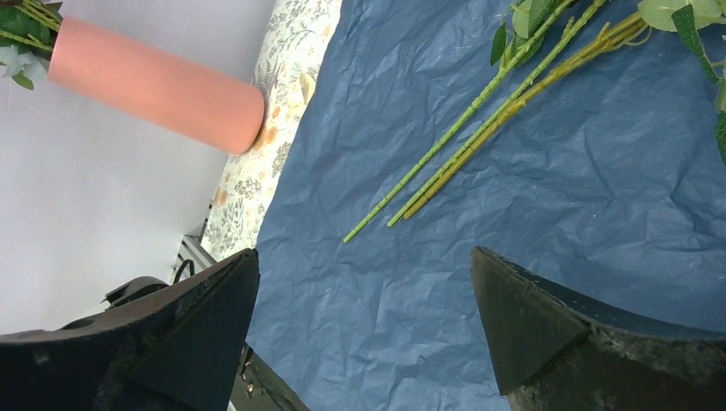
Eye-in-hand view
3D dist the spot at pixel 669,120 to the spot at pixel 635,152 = 23 mm.
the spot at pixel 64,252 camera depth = 668 mm.
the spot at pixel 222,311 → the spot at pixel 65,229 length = 743 mm.
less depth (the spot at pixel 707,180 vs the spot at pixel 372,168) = The spot at pixel 707,180.
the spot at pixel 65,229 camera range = 661 mm.
